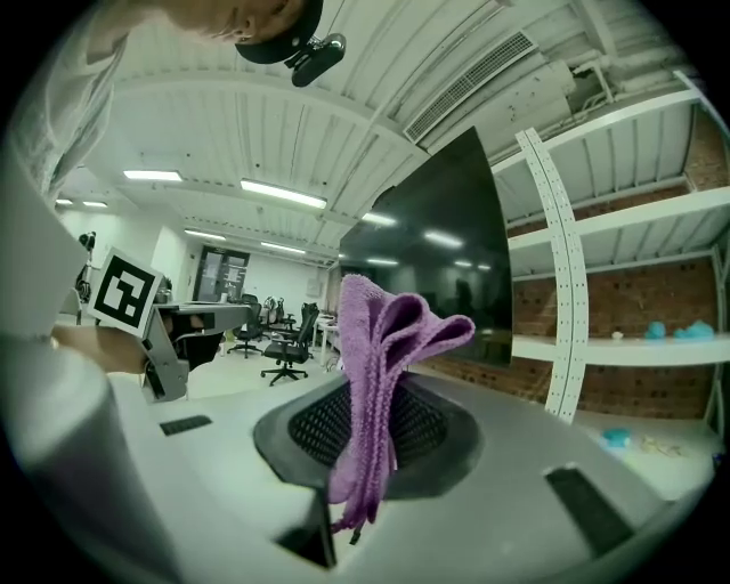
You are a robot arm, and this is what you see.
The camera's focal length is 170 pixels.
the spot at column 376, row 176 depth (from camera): 209.4 cm
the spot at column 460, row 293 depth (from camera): 43.8 cm
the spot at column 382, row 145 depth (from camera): 158.7 cm
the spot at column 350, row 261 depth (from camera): 117.5 cm
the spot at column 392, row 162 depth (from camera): 182.4 cm
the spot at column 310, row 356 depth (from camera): 332.6 cm
